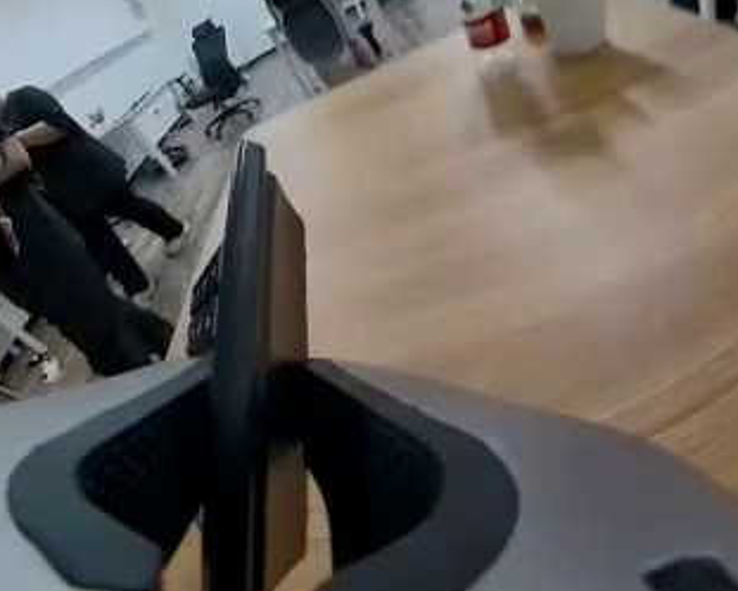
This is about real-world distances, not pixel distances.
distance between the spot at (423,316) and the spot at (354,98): 49.5cm
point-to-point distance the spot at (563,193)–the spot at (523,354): 15.9cm
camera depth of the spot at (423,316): 30.8cm
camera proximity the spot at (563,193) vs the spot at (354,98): the spot at (563,193)
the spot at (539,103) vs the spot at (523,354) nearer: the spot at (523,354)
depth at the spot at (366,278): 35.3cm
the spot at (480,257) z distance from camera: 31.8cm
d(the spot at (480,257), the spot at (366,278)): 10.5cm
